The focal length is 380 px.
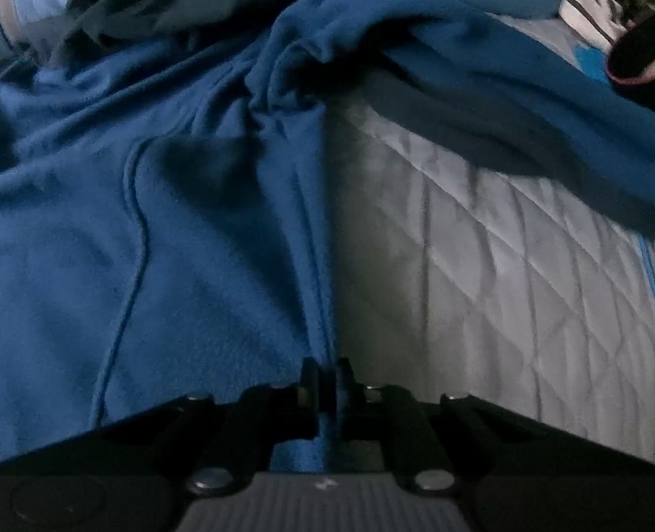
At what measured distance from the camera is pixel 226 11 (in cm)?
23.7

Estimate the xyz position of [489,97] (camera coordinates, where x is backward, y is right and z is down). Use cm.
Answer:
(-19.9, 9.8, -10.3)

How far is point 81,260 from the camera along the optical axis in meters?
0.18

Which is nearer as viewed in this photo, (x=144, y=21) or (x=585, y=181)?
(x=585, y=181)

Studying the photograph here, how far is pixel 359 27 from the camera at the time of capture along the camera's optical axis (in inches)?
7.33

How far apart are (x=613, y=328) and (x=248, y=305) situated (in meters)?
0.21

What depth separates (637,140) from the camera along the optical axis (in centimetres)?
17.0

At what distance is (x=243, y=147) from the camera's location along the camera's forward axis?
22.6 centimetres

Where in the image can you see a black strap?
(637, 43)

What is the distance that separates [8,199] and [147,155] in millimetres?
129

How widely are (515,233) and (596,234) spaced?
0.07m

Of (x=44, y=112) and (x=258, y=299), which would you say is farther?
(x=44, y=112)

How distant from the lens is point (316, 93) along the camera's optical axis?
25.5 centimetres

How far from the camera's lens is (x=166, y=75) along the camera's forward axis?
26.2 cm

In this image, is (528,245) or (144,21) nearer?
(528,245)

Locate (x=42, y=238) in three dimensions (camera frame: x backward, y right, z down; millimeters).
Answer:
(-188, -178, -19)

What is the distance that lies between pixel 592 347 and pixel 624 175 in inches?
4.45

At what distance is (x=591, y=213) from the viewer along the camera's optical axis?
219 mm
